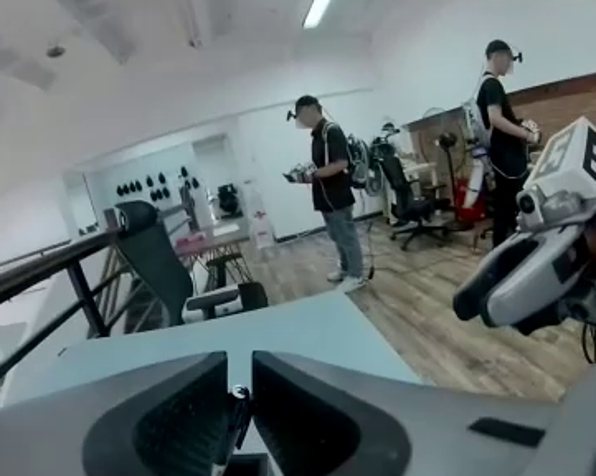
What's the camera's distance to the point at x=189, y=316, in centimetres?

116.9 centimetres

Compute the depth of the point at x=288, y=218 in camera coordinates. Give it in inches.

166.9 inches

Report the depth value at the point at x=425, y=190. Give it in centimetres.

314.5 centimetres

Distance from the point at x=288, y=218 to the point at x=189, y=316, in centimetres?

318.0 centimetres

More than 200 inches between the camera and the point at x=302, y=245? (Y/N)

N

